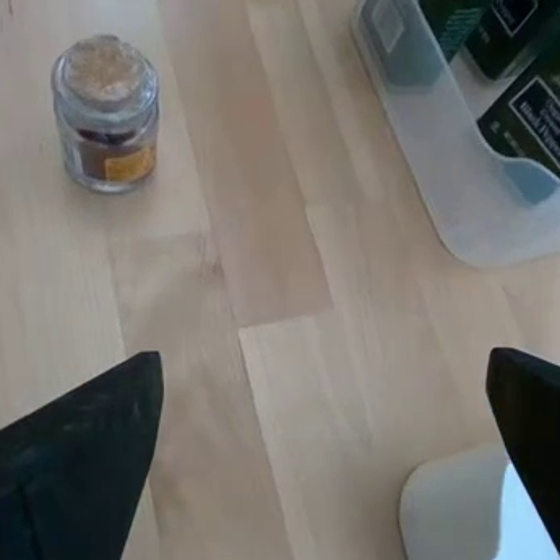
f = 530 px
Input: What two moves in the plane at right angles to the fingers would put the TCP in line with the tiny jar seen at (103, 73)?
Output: left by 7.2 cm; up by 6.3 cm
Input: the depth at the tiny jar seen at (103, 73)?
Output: about 19.0 cm
